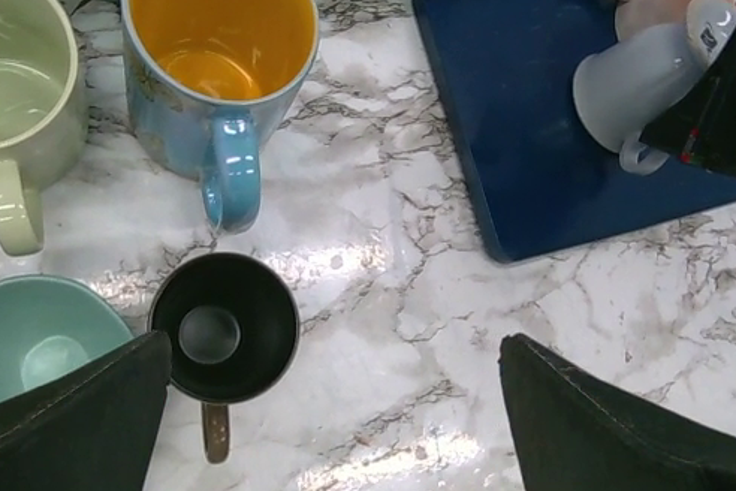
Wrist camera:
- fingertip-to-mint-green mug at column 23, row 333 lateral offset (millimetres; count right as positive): -160
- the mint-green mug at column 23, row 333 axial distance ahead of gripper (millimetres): 81
